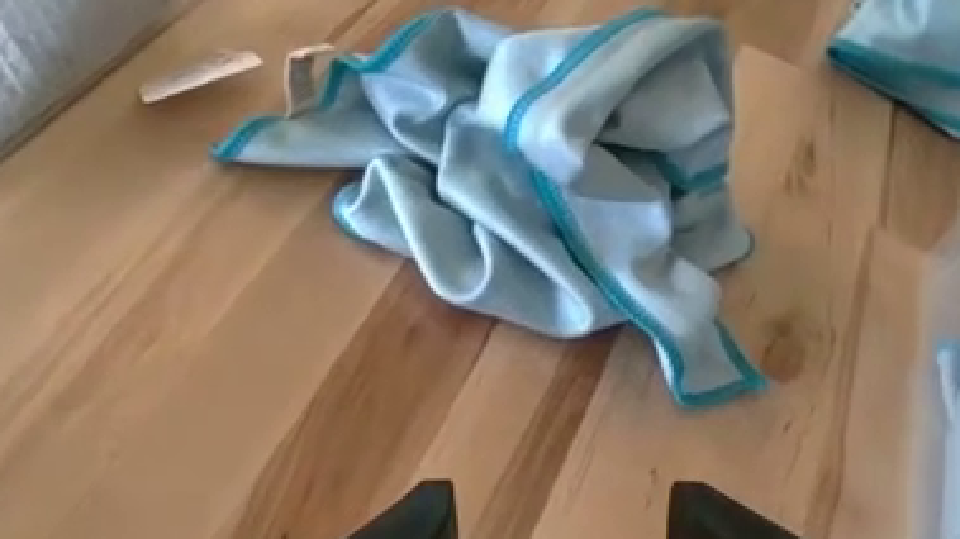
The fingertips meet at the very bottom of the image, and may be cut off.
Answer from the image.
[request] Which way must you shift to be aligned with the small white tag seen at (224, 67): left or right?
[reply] I'd say left.
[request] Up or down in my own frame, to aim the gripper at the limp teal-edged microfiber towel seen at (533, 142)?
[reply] Go up.
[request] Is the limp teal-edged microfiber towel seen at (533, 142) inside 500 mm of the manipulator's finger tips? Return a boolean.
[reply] true
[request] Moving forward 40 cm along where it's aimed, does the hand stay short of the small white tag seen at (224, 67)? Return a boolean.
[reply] false
